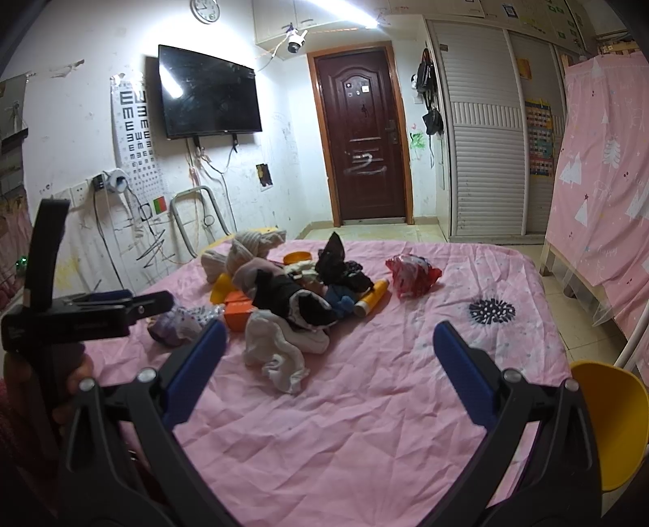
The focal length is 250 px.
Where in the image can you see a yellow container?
(609, 418)

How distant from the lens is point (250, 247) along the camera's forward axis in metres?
0.310

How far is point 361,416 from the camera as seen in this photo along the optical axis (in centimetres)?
14.1

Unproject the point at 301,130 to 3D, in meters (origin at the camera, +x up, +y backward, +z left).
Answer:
(1.354, -2.448, 0.293)

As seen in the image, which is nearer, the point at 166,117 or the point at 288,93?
the point at 166,117

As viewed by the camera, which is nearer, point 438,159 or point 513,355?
point 513,355

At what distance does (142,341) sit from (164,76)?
125.9 centimetres

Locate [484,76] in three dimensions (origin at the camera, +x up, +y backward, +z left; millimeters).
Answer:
(1424, -1303, -1238)

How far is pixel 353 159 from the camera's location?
99.66 inches

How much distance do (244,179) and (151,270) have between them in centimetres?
96.9

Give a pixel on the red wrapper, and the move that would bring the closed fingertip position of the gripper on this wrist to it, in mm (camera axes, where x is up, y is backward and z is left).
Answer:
[412,274], offset (17, -130, -89)

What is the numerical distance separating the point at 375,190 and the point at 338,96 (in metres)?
1.120

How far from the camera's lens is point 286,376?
17.3cm

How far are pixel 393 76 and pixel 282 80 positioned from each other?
3.758 ft

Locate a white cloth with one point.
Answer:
(276, 349)

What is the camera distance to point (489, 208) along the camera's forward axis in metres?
1.771

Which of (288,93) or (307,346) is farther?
(288,93)

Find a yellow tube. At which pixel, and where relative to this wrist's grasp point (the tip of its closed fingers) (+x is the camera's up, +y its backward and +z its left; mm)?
(371, 298), offset (-7, -120, -42)

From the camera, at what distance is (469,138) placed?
1578 millimetres

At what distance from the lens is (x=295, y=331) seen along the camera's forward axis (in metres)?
0.198

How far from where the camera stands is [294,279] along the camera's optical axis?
0.258 meters
